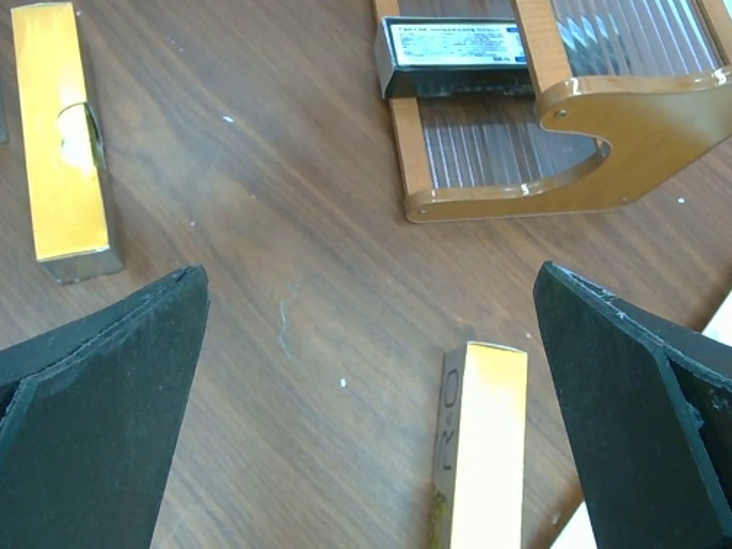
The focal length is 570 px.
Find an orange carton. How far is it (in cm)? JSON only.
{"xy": [483, 440], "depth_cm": 33.6}
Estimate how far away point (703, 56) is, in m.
0.34
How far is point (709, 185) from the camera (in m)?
0.50
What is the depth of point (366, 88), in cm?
47.3
